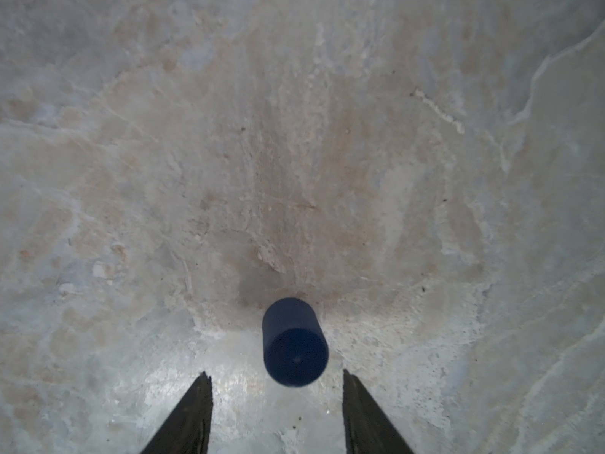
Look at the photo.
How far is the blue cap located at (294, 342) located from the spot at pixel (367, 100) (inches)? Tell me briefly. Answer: Between the blue cap located at (294, 342) and the spot at pixel (367, 100), the distance is 3.7in.
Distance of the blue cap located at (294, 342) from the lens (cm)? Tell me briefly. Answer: The range from the camera to the blue cap located at (294, 342) is 9.2cm.
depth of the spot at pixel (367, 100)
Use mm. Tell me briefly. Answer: The camera is separated from the spot at pixel (367, 100) by 113mm.
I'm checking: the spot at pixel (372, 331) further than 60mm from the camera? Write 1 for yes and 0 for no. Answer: 1
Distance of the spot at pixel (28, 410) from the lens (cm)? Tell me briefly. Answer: From the lens, the spot at pixel (28, 410) is about 10.1cm away.
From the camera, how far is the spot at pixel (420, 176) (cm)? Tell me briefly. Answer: The distance between the lens and the spot at pixel (420, 176) is 12.0cm.
